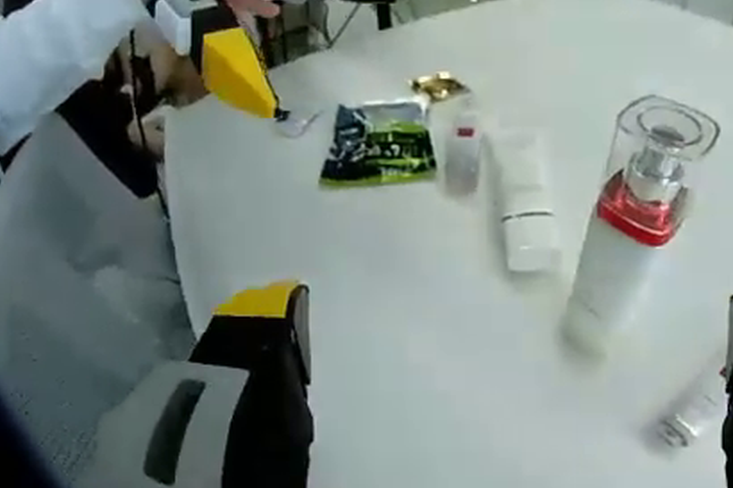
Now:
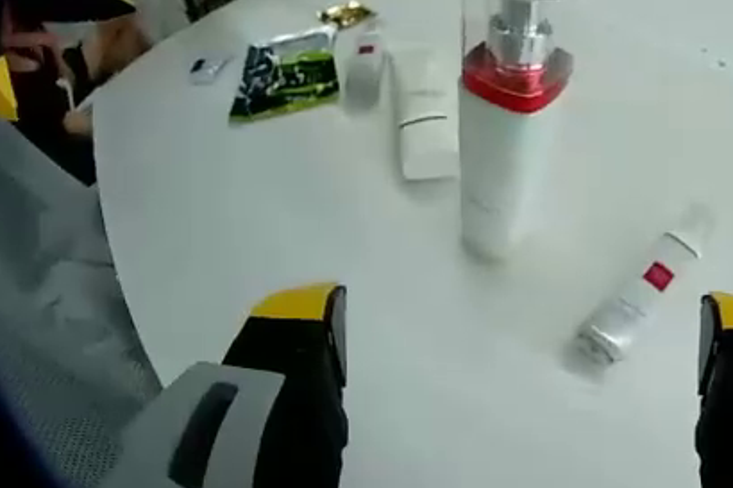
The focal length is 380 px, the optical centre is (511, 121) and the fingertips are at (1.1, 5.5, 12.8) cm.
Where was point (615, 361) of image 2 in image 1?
[689, 445]
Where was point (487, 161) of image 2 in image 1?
[609, 277]
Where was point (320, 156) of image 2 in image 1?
[417, 234]
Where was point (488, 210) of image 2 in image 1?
[599, 316]
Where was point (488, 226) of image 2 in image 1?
[595, 327]
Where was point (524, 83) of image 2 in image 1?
[653, 218]
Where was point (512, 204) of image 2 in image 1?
[620, 313]
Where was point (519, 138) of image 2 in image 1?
[642, 265]
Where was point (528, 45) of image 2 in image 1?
[661, 190]
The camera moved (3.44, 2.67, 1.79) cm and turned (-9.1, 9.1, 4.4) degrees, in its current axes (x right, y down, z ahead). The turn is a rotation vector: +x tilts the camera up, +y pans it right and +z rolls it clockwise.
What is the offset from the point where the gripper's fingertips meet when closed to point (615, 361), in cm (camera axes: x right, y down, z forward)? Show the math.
Match in image 1: (689, 445)
Lens distortion: too large to triangulate
Depth by eye ≈ 16.0 cm
Right of the camera ≈ 5.3 cm
Down from the camera ≈ 12.3 cm
Offset = (right, down, depth) - fingertips = (5.3, 12.3, 16.0) - (1.1, 5.5, 12.8) = (4.2, 6.8, 3.2) cm
Would closing now pinch that exact spot? no
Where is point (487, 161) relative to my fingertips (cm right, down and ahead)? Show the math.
Match in image 1: (609, 277)
Lens distortion: too large to triangulate
Depth by eye ≈ 16.5 cm
Right of the camera = (x - centre x) · depth / focal length = (487 - 511) · 16.5 / 380 = -1.0 cm
Down from the camera = (y - centre y) · depth / focal length = (161 - 121) · 16.5 / 380 = 1.7 cm
Offset = (right, down, depth) - fingertips = (-1.0, 1.7, 16.5) - (1.1, 5.5, 12.8) = (-2.1, -3.8, 3.7) cm
Would closing now pinch that exact spot? no
